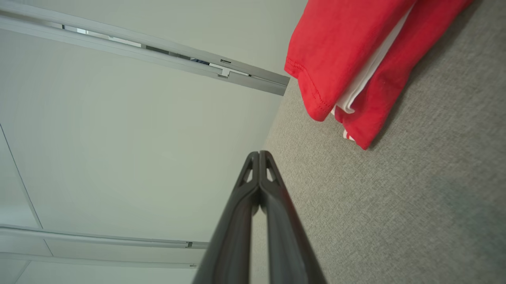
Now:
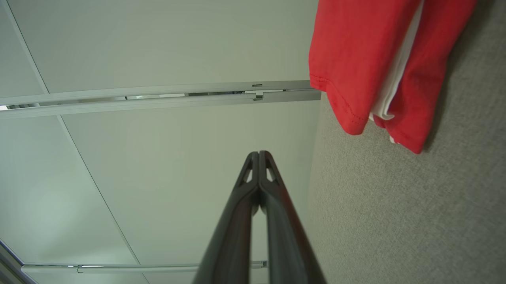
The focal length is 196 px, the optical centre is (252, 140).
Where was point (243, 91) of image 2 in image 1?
[208, 63]
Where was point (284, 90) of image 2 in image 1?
[249, 75]
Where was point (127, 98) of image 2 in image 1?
[65, 28]
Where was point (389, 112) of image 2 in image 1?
[352, 106]
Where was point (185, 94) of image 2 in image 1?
[142, 46]
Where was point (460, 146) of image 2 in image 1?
[401, 148]
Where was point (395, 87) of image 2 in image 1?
[363, 84]
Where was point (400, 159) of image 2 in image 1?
[346, 154]
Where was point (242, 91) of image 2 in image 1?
[207, 62]
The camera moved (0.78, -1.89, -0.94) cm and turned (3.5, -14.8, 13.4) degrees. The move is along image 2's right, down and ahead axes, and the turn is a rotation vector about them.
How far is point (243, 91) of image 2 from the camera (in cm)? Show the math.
Match in image 1: (208, 63)
Lens distortion: small
Corrected for the turn = (208, 63) rotated by (-3.5, 14.8, -13.4) degrees = (245, 85)
Shift in y = 85 − 91 = -6 px, too small to triangulate
Depth by eye ≈ 65.5 cm
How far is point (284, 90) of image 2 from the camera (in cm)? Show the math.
Match in image 1: (249, 75)
Lens distortion: small
Corrected for the turn = (249, 75) rotated by (-3.5, 14.8, -13.4) degrees = (286, 83)
Shift in y = 83 − 90 = -7 px, too small to triangulate
Depth by eye ≈ 65.5 cm
